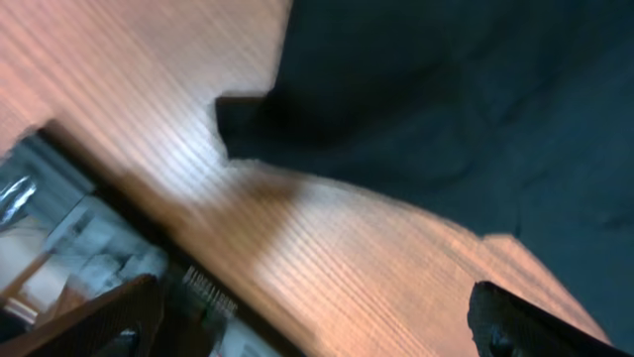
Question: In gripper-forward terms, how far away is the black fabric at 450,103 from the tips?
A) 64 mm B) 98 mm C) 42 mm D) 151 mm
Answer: B) 98 mm

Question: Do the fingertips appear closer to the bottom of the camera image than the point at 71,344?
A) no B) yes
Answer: A) no

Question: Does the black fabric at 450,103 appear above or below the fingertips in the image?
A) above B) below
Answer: A) above

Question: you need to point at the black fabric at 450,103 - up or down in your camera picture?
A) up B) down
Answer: A) up

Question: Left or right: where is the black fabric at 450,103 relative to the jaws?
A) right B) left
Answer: A) right

